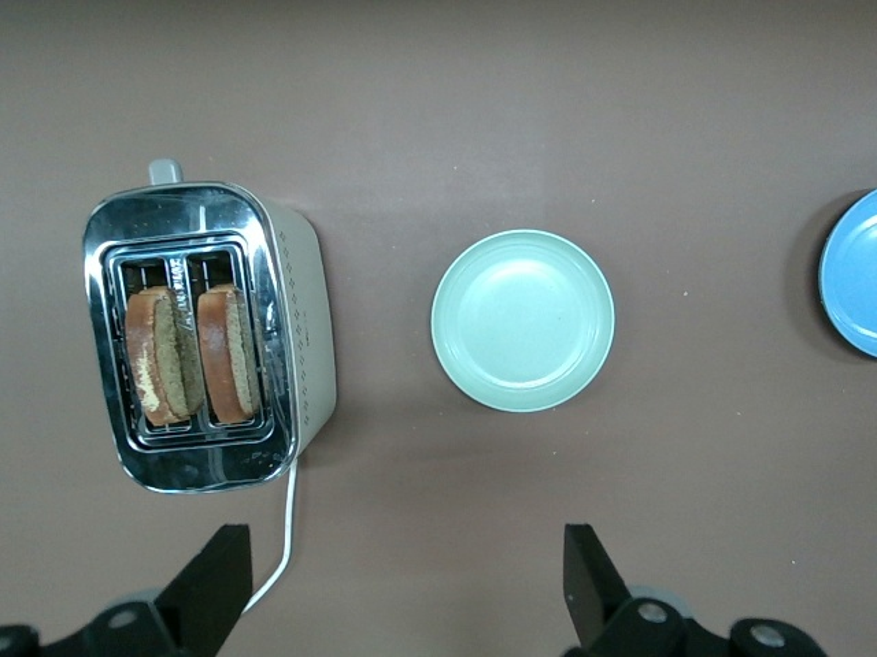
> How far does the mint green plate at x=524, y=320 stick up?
It stands 0.8 inches high.
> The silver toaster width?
It's about 8.2 inches across.
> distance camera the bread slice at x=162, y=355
About 15.2 inches.
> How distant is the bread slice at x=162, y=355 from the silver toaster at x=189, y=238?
approx 3.6 inches
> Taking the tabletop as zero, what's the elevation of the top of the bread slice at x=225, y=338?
Its top is 8.8 inches up.
